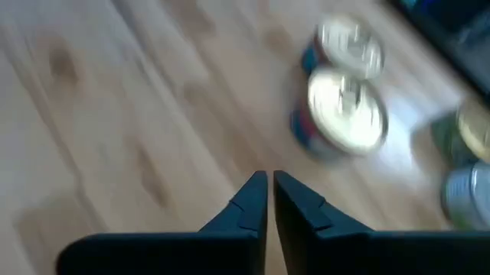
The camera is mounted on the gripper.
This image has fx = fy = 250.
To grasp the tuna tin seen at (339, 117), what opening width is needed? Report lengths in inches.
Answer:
3.3 in
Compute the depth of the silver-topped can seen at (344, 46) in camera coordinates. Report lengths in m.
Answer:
0.269 m
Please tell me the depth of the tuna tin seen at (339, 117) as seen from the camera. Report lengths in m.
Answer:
0.222 m
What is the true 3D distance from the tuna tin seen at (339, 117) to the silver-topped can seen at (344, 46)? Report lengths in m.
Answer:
0.096 m
